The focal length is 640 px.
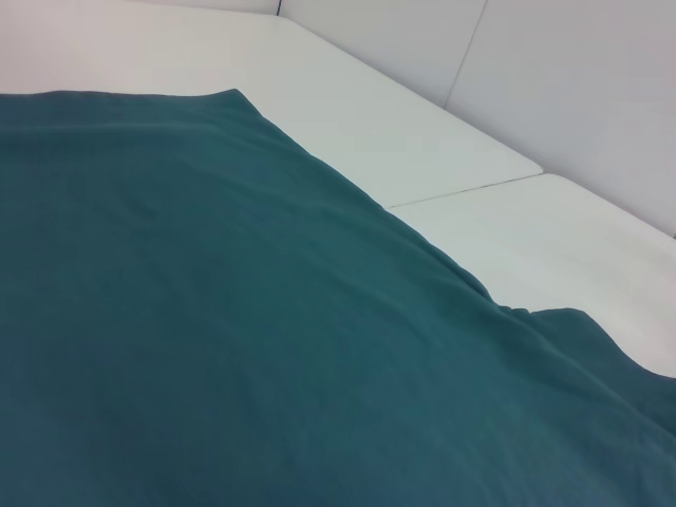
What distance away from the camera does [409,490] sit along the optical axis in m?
0.342

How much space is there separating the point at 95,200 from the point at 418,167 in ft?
1.262

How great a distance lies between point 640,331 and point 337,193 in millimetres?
296

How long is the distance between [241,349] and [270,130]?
0.352 meters

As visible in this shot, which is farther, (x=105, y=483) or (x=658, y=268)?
(x=658, y=268)

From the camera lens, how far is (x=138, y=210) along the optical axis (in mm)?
490

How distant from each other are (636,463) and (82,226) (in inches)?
15.60

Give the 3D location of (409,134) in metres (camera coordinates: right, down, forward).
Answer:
(0.101, -0.159, 0.831)

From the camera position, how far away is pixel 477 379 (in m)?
0.437

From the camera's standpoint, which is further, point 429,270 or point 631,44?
point 631,44

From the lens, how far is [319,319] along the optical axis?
1.448ft

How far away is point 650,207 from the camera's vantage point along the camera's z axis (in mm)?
815

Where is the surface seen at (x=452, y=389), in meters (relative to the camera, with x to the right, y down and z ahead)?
(0.080, 0.086, 0.422)

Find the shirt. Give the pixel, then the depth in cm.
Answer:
(211, 348), 38.7 cm

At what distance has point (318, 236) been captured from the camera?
0.534m

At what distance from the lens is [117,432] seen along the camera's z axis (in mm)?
320

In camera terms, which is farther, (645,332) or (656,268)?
(656,268)

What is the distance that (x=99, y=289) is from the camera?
0.403m
